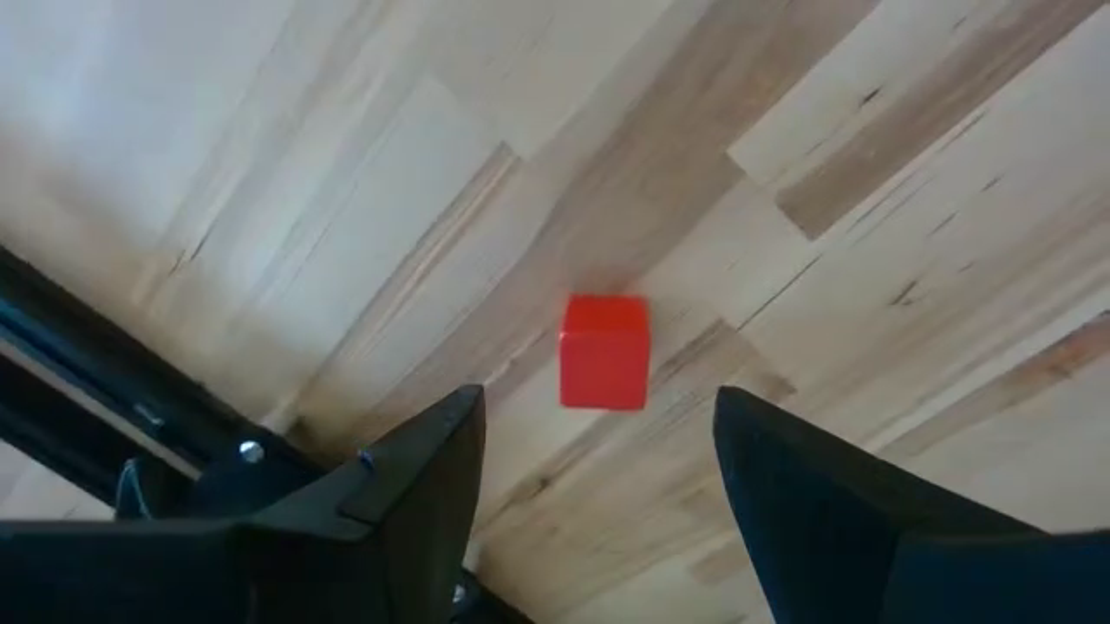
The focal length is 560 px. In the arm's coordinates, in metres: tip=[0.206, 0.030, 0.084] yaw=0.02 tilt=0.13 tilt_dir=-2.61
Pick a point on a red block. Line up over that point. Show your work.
Red block: pixel (606, 352)
Spot straight below the gripper: (619, 266)
Gap right in the image ≈ -0.003 m
Gap up in the image ≈ -0.022 m
Image right, in the arm's axes = (cos(yaw), sin(yaw)) = (cos(0.02), sin(0.02)) = (1.000, 0.020)
Image up, in the arm's axes = (-sin(yaw), cos(yaw)) = (-0.020, 1.000)
Move = gap right * image right + gap up * image up = -0.003 * (1.000, 0.020) + (-0.022) * (-0.020, 1.000) = (-0.003, -0.022) m
New position = tip + move = (0.206, 0.030) + (-0.003, -0.022) = (0.203, 0.008) m
Length of the move = sqrt((-0.003)^2 + (-0.022)^2) = 0.022 m
Lined up to begin with (within 0.02 m)? 0.022 >= 0.02, so no
